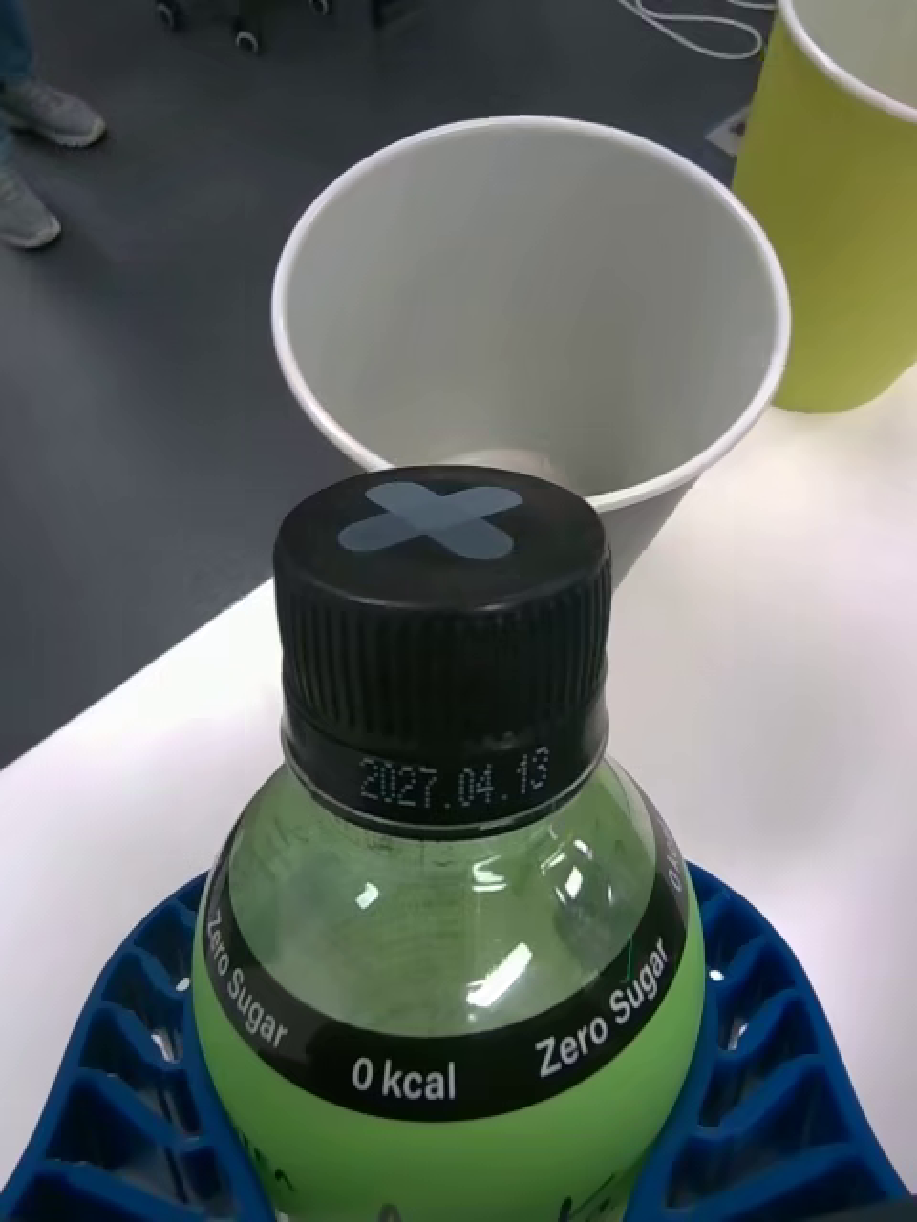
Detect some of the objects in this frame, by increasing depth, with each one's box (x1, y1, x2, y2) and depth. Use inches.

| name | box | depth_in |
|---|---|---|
| yellow-green paper cup | [734, 0, 917, 412] | 15.0 |
| white paper cup | [273, 116, 789, 580] | 16.3 |
| gray shoe | [0, 78, 107, 149] | 65.7 |
| white cable | [619, 0, 776, 61] | 75.4 |

